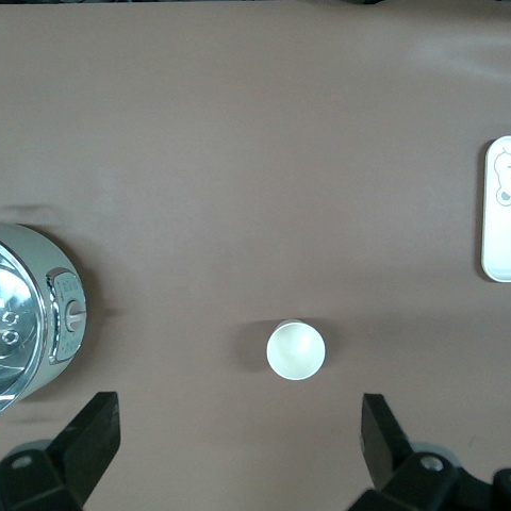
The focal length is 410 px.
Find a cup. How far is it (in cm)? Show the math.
Pixel: (295, 343)
Edges: (269, 338), (322, 364)
Size in pixels = √((322 − 269)² + (364 − 338)²) = 59 px
True size ≈ 7.7 cm
Depth = focal length × true size ÷ size in pixels = 410 × 7.7 ÷ 59 = 53.5 cm
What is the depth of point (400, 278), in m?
0.630
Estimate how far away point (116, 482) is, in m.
0.625
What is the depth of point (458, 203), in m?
0.629
